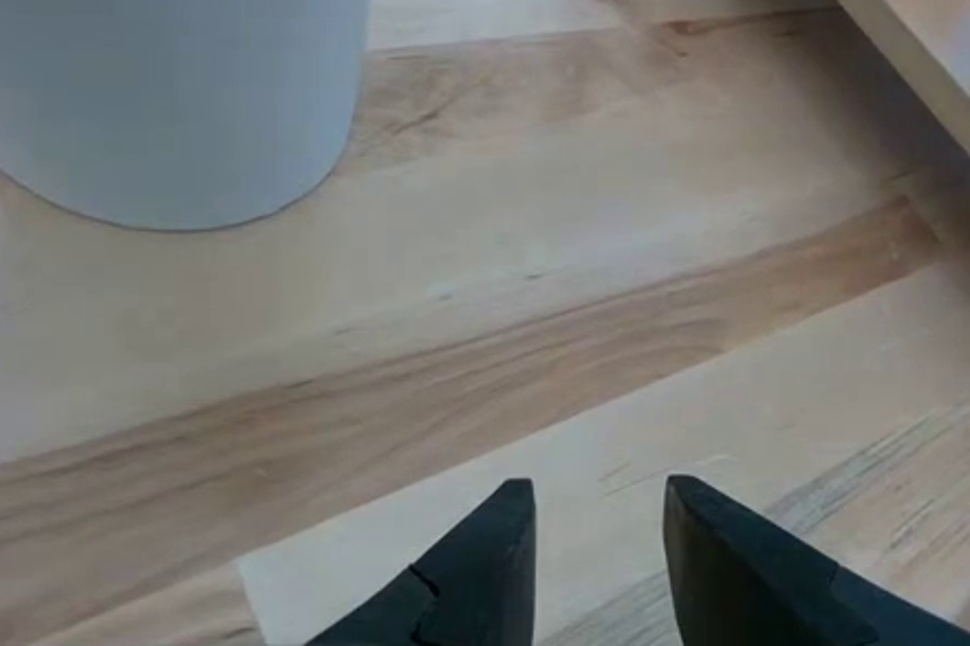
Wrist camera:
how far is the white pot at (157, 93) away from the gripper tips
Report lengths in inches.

4.3

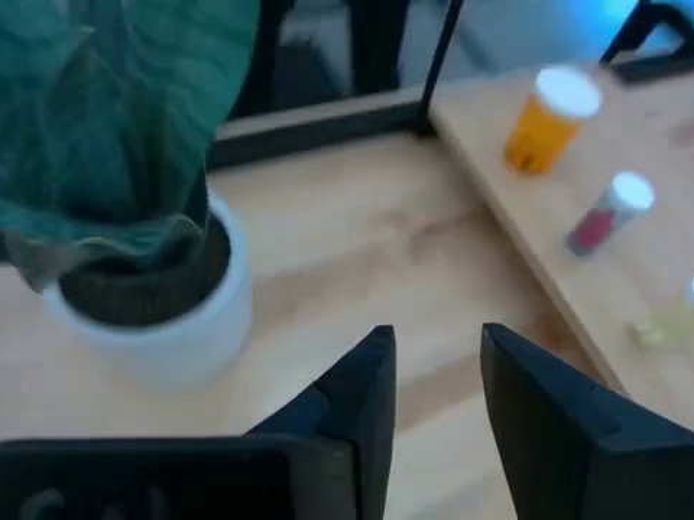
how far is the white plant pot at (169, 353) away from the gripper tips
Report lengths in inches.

6.7

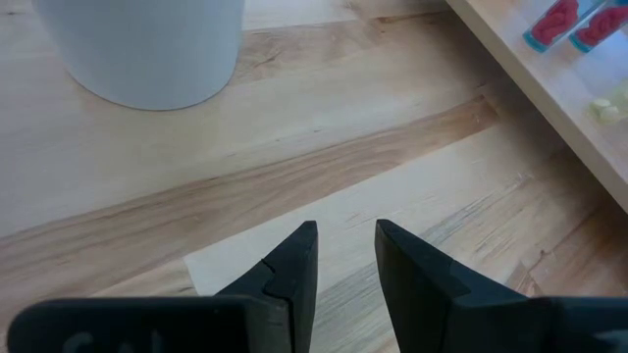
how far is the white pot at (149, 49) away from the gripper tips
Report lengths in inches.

4.3

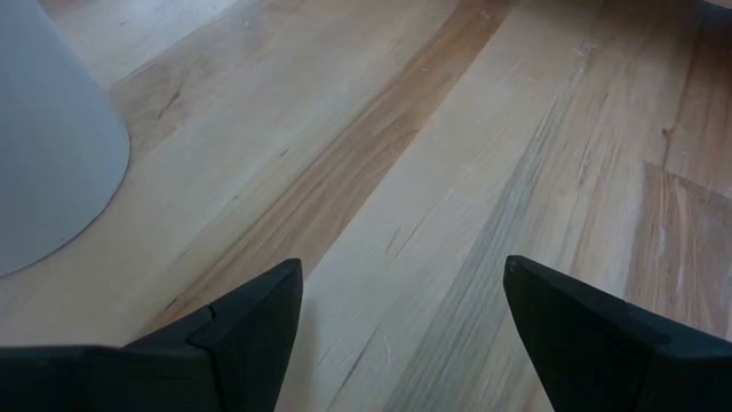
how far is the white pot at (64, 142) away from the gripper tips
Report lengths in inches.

4.4

